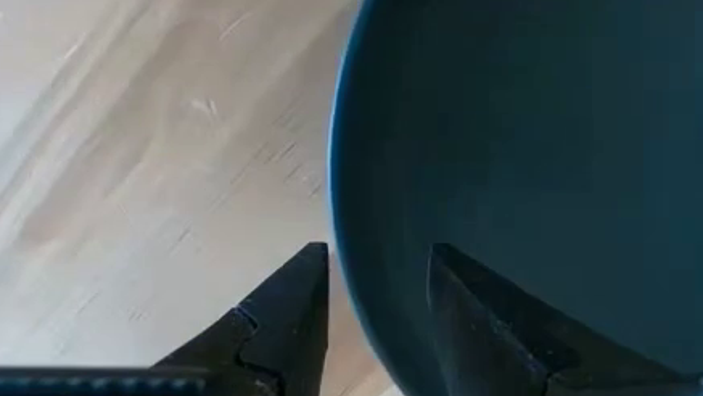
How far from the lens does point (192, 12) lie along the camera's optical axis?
132 millimetres

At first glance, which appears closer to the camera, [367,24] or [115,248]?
[367,24]

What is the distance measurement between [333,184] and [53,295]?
93 millimetres

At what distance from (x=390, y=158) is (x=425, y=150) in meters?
0.011

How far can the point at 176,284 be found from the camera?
0.152 m

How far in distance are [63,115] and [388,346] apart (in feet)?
0.344

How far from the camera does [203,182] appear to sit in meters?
0.144

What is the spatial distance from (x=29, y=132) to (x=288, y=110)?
0.070 metres

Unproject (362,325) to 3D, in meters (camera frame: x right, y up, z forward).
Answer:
(0.003, -0.031, 0.130)

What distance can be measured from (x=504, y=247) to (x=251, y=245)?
7.2 centimetres

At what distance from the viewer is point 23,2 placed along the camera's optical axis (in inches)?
5.05

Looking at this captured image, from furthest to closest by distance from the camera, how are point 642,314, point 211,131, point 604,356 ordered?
point 642,314 → point 211,131 → point 604,356

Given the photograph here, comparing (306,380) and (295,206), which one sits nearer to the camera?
(306,380)

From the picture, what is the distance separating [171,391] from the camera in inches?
1.35

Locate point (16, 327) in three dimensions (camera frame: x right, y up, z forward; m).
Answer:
(-0.099, -0.038, 0.152)

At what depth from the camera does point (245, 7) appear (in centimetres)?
13.3

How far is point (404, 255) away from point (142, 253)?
7.5 centimetres

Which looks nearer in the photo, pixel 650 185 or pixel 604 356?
pixel 604 356

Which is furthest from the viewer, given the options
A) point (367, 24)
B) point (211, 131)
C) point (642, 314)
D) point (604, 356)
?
point (642, 314)

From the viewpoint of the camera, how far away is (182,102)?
138 mm

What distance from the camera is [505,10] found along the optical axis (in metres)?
0.129

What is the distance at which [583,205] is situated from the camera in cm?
15.1

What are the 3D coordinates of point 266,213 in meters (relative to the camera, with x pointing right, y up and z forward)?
(-0.024, -0.004, 0.148)
